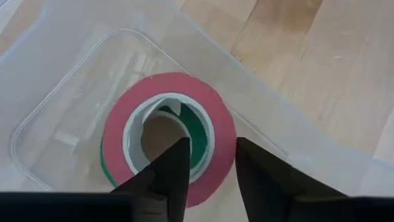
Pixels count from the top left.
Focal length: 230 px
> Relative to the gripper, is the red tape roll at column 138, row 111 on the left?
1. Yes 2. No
1
